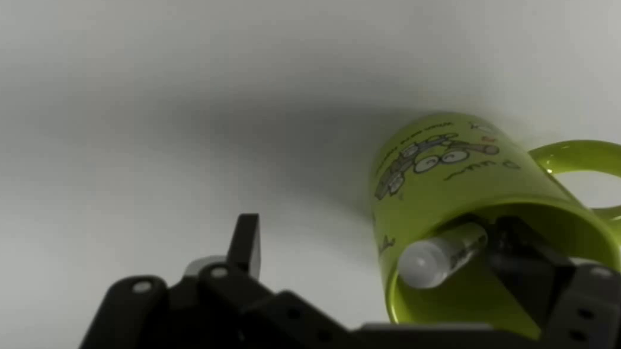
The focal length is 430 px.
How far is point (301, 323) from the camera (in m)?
0.089
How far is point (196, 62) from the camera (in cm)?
22.3
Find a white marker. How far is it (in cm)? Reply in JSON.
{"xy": [435, 255], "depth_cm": 13.3}
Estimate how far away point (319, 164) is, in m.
0.243
